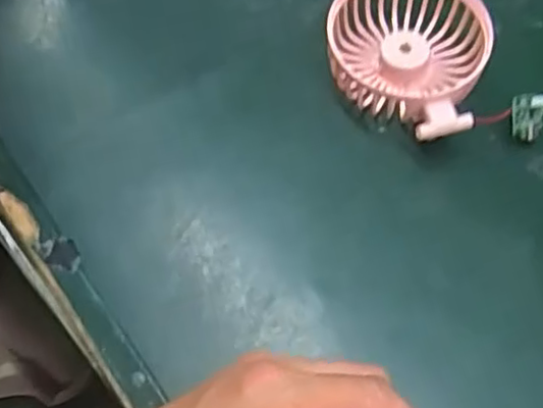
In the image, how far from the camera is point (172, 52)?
40.1 cm

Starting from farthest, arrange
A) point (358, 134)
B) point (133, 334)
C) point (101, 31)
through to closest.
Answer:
1. point (101, 31)
2. point (358, 134)
3. point (133, 334)

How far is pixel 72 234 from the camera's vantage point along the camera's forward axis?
344mm

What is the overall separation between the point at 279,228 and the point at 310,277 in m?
0.032

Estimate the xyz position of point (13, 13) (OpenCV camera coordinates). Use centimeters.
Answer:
(-16.0, -11.7, 43.0)

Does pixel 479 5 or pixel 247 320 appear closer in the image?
pixel 247 320

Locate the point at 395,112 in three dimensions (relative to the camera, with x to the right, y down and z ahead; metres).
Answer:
(0.069, -0.050, 0.366)

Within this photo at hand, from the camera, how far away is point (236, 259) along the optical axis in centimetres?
33.4

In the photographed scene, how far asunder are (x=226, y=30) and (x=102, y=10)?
3.19 inches

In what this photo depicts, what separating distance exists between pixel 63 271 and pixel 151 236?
0.047m

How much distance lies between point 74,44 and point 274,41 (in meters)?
0.120

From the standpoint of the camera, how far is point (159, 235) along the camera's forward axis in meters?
0.342

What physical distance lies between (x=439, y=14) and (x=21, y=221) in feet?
0.859

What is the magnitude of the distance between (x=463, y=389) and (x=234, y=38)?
0.790 ft

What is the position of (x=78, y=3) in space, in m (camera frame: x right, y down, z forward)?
(-0.120, -0.125, 0.431)

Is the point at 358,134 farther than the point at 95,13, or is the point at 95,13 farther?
the point at 95,13

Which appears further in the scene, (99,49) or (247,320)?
(99,49)

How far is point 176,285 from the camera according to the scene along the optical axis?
12.93 inches

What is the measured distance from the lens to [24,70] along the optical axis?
0.401m

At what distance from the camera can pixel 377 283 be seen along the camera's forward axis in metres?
0.323

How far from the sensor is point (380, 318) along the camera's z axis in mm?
315

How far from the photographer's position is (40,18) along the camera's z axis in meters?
0.423

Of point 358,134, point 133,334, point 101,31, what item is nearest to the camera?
point 133,334
